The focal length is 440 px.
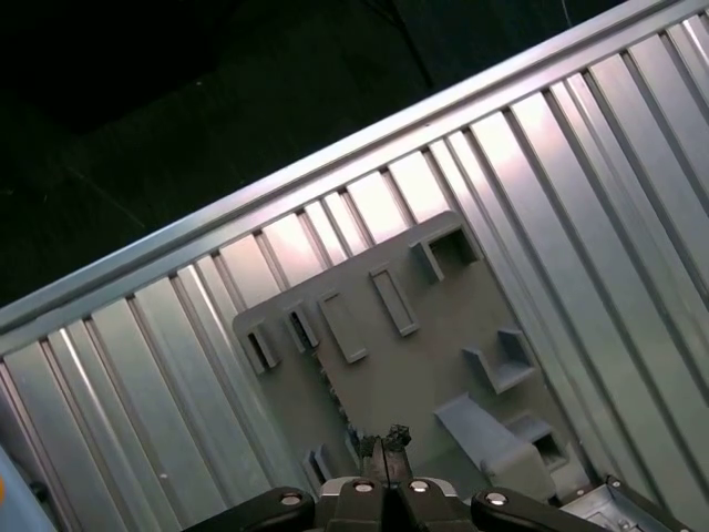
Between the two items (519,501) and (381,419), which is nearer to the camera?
(519,501)

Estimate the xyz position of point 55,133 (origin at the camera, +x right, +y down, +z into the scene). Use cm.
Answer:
(-80.5, -37.5, 117.6)

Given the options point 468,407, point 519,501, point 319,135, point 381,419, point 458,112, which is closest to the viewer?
point 519,501

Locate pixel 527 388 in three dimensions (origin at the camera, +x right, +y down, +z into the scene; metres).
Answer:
(0.145, 0.096, 0.361)

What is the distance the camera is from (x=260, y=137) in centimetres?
118.7

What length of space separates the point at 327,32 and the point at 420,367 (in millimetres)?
1136

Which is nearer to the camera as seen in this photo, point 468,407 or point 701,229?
point 468,407

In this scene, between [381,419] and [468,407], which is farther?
[381,419]

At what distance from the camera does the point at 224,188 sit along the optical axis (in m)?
1.176

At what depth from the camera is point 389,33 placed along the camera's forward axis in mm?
1208

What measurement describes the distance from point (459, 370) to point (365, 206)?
0.515 feet

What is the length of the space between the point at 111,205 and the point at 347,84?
2.353 ft

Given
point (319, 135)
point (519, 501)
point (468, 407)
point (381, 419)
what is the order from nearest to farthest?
point (519, 501) → point (468, 407) → point (381, 419) → point (319, 135)

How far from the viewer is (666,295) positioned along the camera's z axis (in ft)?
1.221

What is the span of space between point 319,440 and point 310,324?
94 millimetres

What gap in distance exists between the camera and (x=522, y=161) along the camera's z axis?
0.377 meters

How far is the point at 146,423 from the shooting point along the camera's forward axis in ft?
1.176

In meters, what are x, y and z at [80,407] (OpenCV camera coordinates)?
(-0.225, 0.112, 0.359)

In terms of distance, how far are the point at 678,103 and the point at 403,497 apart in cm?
43.6

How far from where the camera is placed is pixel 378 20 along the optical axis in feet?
3.975

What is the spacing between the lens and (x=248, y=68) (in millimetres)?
1202

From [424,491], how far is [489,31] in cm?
136.1

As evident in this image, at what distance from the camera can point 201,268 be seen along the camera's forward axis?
36.7cm
